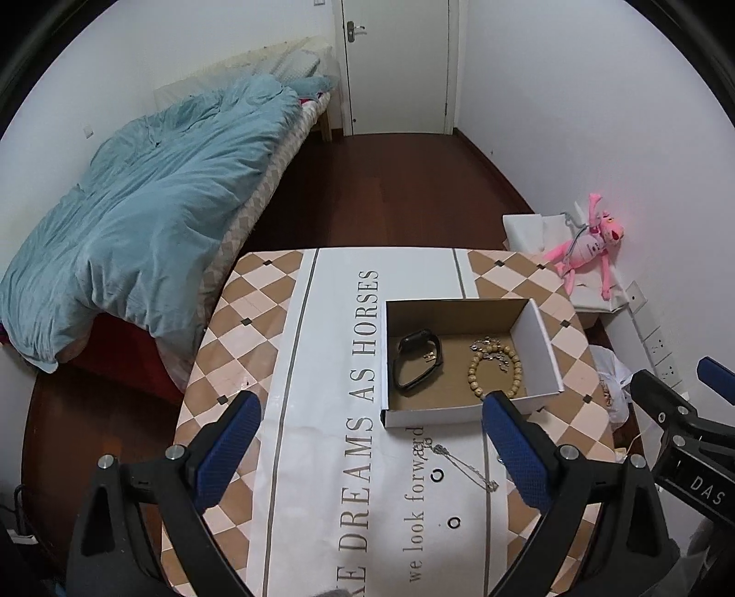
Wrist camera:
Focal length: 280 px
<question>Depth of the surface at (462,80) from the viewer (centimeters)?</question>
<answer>It's about 156.4 centimetres away.</answer>
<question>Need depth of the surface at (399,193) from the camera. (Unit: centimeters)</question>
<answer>Estimated at 139.6 centimetres.</answer>
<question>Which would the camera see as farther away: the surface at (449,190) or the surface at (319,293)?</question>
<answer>The surface at (449,190), by depth.</answer>
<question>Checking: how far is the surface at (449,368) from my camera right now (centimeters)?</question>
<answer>I'd say 32.7 centimetres.</answer>
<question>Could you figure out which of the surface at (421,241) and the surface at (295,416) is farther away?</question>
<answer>The surface at (421,241), by depth.</answer>
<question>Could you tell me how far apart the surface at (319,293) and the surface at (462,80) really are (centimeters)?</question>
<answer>Roughly 228.5 centimetres in a straight line.</answer>
